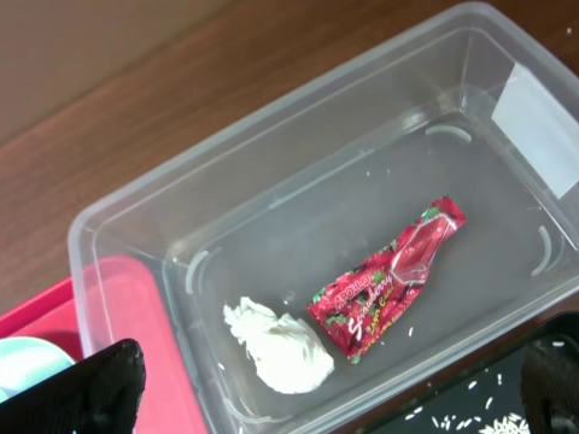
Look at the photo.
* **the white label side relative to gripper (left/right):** right
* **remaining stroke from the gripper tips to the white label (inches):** 7
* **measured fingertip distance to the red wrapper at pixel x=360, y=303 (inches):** 8
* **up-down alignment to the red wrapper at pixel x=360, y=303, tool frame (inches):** down 4
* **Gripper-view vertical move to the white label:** up
